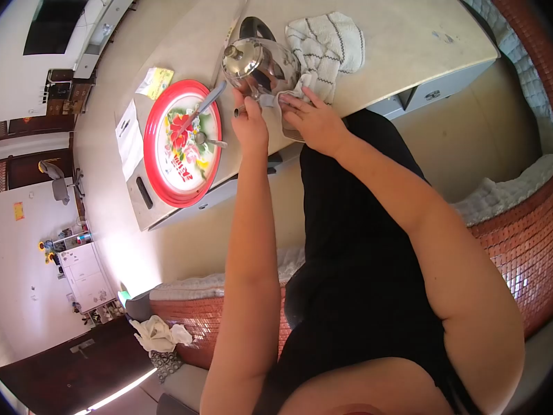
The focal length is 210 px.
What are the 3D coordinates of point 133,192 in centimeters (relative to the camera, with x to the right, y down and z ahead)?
(-64.1, -6.5, 79.8)

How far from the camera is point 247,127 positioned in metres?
0.33

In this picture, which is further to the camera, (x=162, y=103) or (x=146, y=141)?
(x=146, y=141)

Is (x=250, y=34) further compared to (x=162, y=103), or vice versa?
(x=162, y=103)

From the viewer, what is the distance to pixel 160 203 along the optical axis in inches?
27.99

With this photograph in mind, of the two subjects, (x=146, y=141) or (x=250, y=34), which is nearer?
(x=250, y=34)

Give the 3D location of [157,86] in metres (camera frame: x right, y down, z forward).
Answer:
(-0.392, -0.403, 0.542)

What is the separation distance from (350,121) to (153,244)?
178.8cm

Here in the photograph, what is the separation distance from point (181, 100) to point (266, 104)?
1.227 ft

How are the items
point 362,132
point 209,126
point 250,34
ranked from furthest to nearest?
point 362,132 → point 209,126 → point 250,34

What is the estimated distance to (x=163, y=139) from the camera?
0.63 meters

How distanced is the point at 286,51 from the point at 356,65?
146 millimetres

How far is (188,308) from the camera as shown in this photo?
87.8cm

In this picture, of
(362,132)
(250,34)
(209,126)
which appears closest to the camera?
(250,34)

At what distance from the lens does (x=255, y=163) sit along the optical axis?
332 millimetres

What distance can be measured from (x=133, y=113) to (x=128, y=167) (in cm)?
24.5

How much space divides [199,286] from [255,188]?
79.0cm

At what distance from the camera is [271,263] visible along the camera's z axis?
1.065ft

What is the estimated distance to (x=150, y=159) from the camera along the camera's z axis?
65.0 cm

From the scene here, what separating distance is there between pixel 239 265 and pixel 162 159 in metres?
0.55

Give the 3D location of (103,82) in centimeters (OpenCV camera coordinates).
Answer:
(-226.6, -166.0, 173.2)

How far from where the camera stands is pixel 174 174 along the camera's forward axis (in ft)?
2.07

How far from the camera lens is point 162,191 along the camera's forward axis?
24.42 inches
